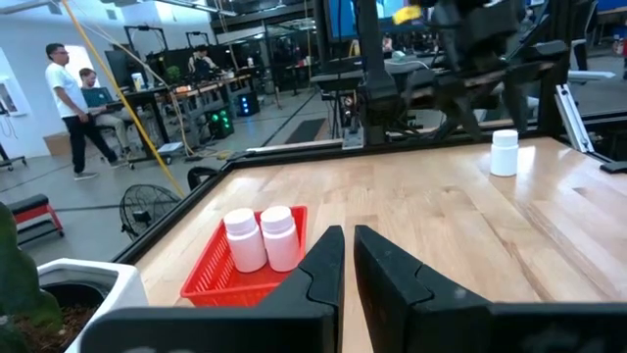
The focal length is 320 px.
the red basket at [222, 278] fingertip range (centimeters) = 29.3
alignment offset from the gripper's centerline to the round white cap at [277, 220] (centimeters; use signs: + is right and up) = (-5.4, -10.9)
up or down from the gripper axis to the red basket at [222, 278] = down
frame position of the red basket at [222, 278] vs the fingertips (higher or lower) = lower
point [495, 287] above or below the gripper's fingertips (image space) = below
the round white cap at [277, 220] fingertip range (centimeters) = 25.5
